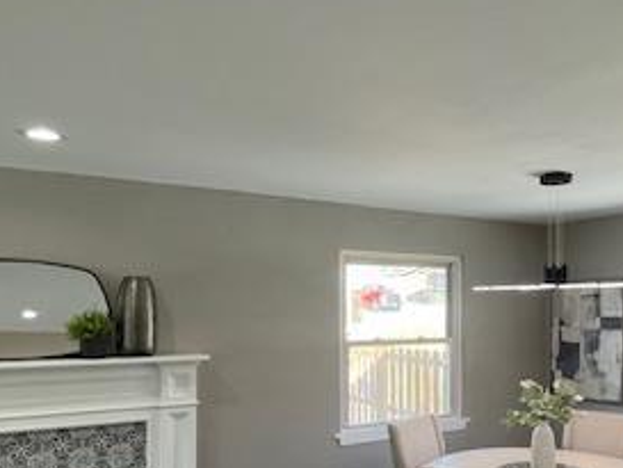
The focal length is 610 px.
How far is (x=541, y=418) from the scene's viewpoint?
3.19 meters

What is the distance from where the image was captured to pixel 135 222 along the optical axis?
385 cm

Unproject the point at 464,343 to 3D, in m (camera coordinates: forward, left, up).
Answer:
(4.75, -1.25, -0.90)

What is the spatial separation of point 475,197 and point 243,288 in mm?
1641

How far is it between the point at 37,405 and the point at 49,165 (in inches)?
49.9

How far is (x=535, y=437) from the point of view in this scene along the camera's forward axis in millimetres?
3184

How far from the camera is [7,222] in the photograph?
11.8ft

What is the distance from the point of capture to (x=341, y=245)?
437 centimetres

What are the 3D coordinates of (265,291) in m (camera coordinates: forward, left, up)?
(4.12, 0.27, -0.40)

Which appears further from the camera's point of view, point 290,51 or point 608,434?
point 608,434

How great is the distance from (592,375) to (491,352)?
82 cm

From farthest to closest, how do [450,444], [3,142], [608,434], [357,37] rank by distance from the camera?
[450,444]
[608,434]
[3,142]
[357,37]

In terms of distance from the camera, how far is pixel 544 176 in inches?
129

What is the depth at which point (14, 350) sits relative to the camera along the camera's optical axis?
11.4ft

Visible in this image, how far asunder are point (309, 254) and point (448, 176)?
124 centimetres

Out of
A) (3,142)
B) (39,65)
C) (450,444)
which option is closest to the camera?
(39,65)

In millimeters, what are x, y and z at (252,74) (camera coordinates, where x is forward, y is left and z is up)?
(2076, 169, 496)

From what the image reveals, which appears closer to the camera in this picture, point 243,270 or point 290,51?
point 290,51

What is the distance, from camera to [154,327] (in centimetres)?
368

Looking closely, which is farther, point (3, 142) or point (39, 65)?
point (3, 142)

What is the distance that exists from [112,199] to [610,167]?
9.19 feet

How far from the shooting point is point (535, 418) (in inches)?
126

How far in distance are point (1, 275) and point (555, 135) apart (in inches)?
115
